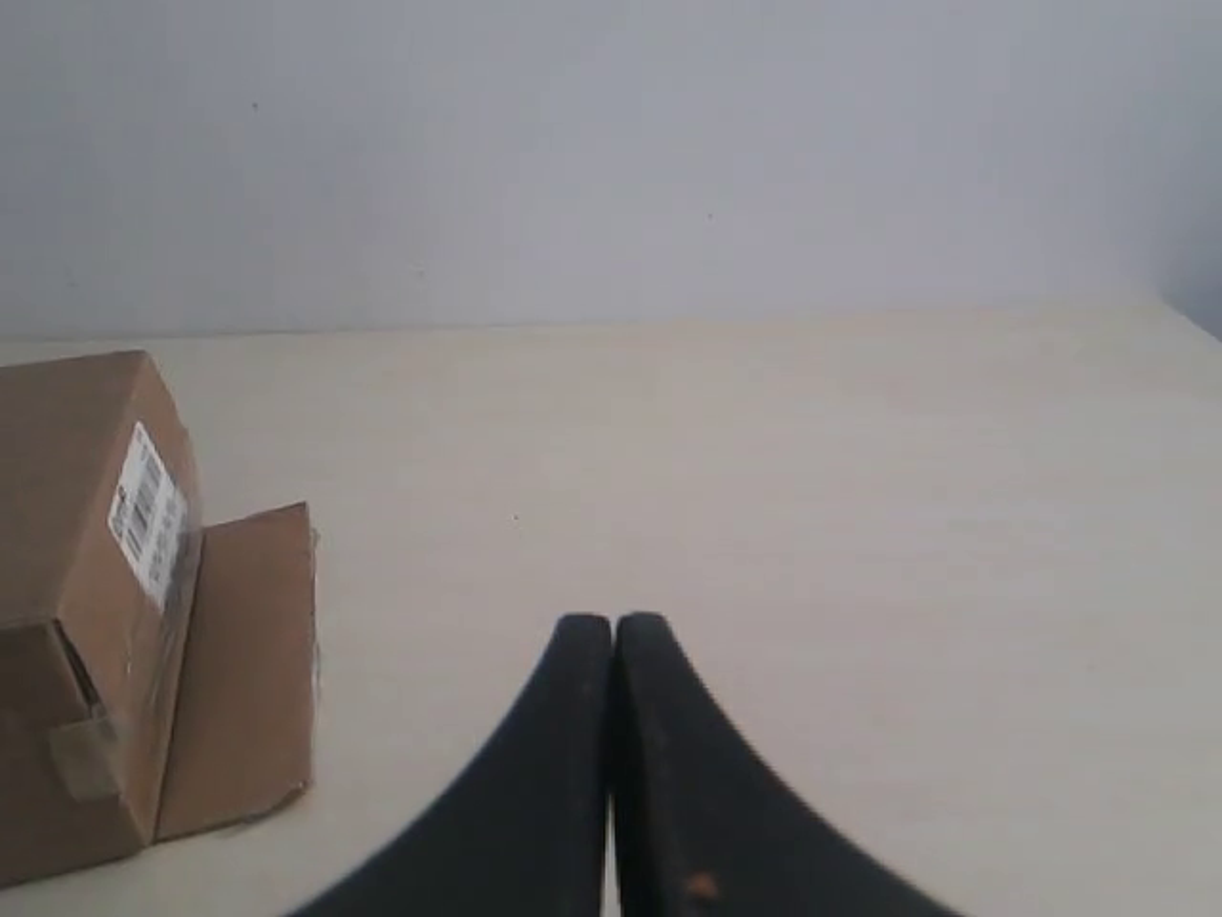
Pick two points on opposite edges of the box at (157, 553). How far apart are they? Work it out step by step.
Actual size ≈ 19.5 cm
Edges: (157, 373), (157, 841)
Size in the image = 841 - 373 = 468 px
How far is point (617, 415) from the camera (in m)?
0.576
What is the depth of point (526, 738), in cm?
8.5
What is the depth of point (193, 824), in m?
0.323
